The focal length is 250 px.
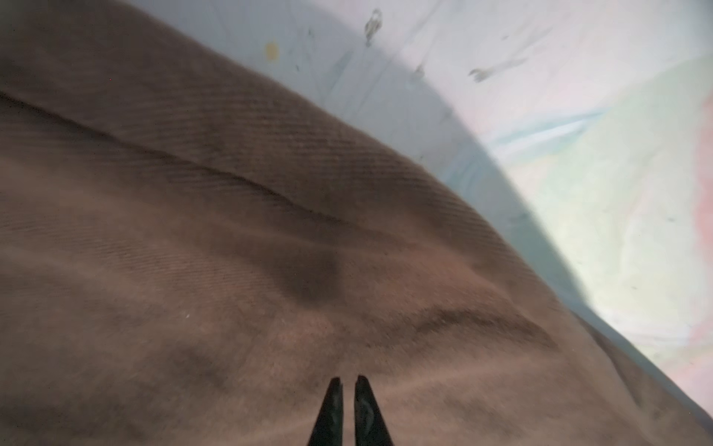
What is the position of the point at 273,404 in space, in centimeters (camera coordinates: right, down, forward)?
(-3.5, 7.2, 11.9)

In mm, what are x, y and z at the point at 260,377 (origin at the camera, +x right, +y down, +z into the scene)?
(-40, 59, 115)

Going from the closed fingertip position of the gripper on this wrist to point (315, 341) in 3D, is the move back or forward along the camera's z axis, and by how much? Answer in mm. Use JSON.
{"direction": "forward", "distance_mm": 21}

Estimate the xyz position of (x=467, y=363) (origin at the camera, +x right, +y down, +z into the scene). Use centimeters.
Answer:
(6.2, 5.8, 12.8)

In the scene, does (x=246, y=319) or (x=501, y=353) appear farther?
(x=501, y=353)

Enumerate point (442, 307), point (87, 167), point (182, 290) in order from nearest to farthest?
1. point (87, 167)
2. point (182, 290)
3. point (442, 307)

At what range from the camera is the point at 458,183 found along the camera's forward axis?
10.5cm

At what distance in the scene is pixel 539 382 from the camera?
0.137 meters

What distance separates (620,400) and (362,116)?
8.16 inches

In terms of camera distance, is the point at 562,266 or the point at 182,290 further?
the point at 562,266

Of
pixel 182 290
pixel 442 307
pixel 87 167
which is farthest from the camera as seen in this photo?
pixel 442 307

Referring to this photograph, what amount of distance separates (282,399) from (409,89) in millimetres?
136

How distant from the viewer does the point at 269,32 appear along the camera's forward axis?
78 millimetres

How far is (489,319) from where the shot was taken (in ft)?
0.406

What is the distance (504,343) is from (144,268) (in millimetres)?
164

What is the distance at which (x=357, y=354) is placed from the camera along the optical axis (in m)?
0.120

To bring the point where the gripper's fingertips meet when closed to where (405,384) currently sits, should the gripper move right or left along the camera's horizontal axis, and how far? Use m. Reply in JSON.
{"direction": "right", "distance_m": 0.030}

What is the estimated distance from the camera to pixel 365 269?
0.110 metres

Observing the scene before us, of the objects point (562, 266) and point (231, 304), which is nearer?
point (231, 304)

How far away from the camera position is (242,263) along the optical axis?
0.322 feet

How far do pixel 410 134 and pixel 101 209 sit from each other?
10.9 cm

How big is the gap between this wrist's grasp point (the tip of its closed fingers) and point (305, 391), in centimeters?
3.8

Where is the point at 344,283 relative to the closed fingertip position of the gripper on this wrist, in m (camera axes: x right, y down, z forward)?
(0.000, -0.034, 0.016)

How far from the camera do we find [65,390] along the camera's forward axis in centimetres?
9.5

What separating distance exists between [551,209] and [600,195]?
26 mm

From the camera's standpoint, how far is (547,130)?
103mm
